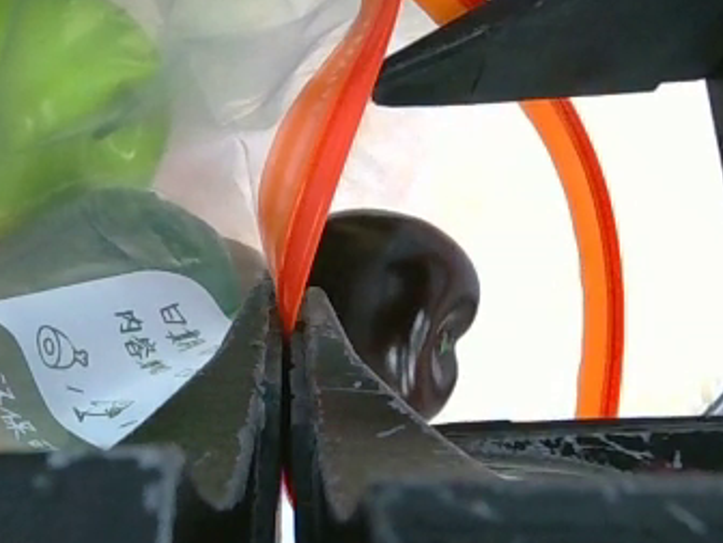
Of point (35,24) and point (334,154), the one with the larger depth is point (35,24).
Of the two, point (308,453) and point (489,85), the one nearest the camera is point (308,453).
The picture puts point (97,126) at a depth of 21.7 cm.
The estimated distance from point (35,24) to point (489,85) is 11.9 cm.
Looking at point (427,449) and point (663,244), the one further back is point (663,244).
